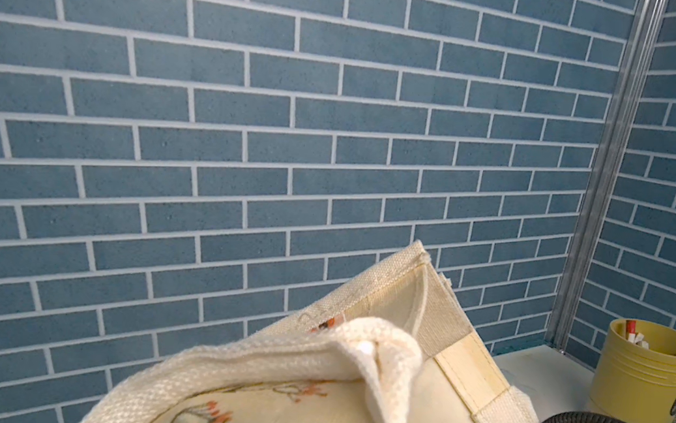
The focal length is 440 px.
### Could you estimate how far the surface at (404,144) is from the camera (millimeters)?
677 millimeters

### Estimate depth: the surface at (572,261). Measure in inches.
35.8 inches

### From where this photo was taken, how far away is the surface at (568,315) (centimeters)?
91.8 centimeters

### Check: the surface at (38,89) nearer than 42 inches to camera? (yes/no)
yes

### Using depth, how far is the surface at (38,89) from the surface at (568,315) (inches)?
38.3 inches

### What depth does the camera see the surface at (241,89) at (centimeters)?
55.8 centimeters

